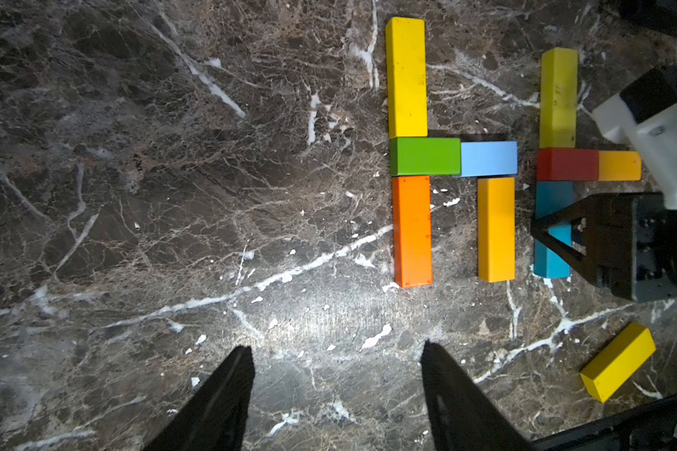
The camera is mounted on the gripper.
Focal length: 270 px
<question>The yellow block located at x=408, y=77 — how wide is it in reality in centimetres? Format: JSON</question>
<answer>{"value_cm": 3.4}</answer>
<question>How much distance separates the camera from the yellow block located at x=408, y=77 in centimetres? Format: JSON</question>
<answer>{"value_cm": 22.4}</answer>
